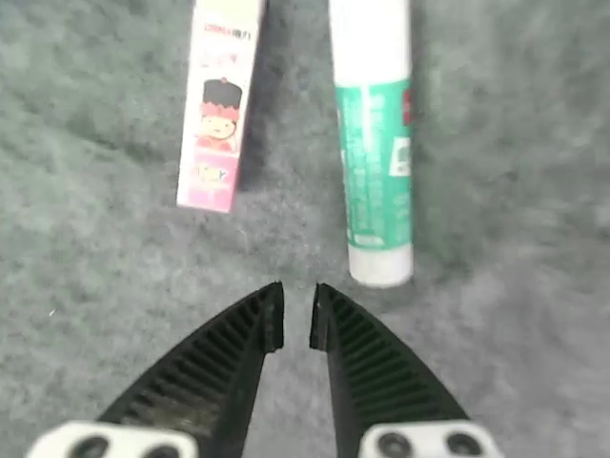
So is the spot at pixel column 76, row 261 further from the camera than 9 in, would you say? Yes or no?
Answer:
no
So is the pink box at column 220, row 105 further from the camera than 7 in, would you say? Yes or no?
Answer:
no
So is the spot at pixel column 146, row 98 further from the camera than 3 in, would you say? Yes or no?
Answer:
yes
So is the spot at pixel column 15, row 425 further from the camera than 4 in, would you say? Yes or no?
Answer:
yes
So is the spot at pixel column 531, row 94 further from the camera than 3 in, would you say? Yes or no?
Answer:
yes
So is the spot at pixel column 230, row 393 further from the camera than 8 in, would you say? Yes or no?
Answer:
no
